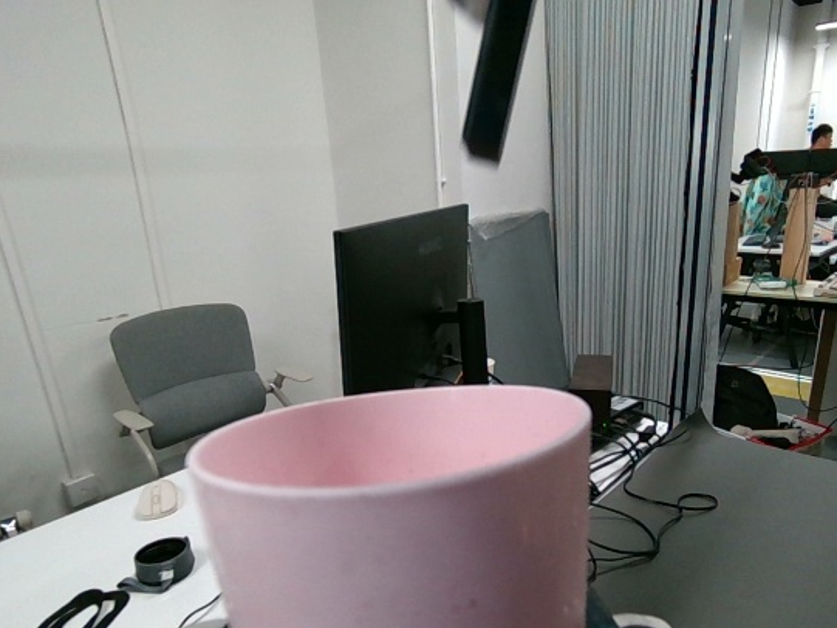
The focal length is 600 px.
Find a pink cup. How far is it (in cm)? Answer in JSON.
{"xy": [396, 532], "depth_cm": 7.9}
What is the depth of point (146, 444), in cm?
186.5
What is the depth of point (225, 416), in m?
2.063
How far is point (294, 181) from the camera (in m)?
2.444
